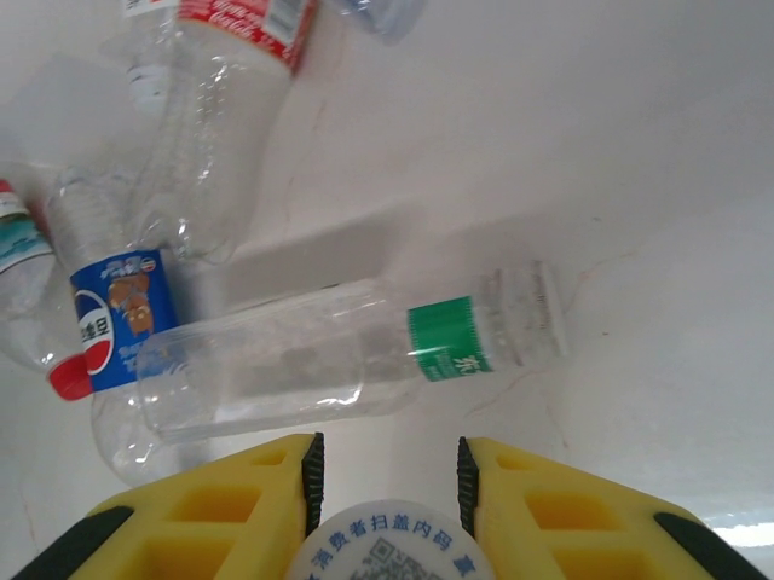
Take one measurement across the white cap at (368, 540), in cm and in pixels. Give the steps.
Actual span ~ 2.6 cm
Endpoints: (306, 540), (474, 540)
Span in pixels = 474 - 306 = 168 px
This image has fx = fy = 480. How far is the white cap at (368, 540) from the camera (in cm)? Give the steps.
Distance from the camera = focal length * actual span / span in pixels = 480 * 2.6 / 168 = 7.4 cm
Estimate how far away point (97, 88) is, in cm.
35.4
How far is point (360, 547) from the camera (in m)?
0.074
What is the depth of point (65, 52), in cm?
37.1
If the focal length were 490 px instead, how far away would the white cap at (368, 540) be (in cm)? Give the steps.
Distance from the camera = focal length * actual span / span in pixels = 490 * 2.6 / 168 = 7.6 cm
